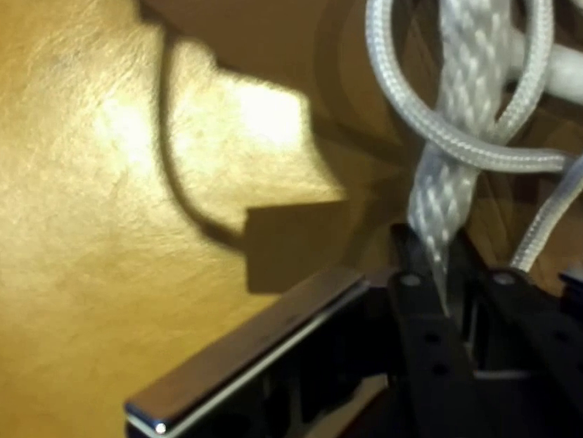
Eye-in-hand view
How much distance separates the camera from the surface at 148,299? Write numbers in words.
Nineteen centimetres
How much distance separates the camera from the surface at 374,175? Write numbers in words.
Sixteen centimetres
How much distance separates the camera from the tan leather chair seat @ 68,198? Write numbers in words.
Eighteen centimetres
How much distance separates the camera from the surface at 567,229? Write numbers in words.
Sixteen centimetres
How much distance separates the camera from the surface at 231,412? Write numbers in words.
Nine centimetres
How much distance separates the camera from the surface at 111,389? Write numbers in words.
Twenty centimetres
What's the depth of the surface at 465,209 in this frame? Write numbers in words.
Fifteen centimetres
